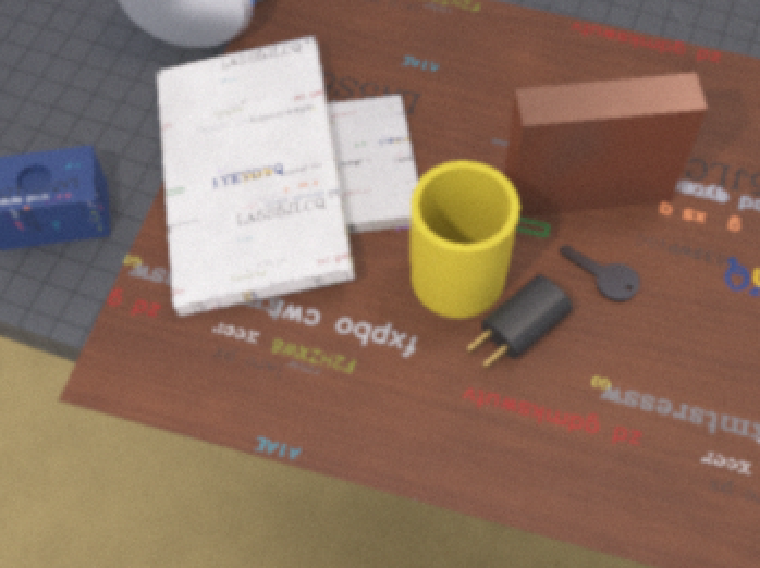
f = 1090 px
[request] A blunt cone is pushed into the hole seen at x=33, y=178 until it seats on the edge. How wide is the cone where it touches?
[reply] about 1.9 cm
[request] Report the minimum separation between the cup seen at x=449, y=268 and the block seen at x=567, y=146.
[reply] about 2.3 cm
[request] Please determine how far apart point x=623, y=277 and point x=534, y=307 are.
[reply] about 6.4 cm
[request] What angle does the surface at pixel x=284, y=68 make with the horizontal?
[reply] about 9°
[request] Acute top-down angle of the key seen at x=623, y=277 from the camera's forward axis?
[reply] about 60°
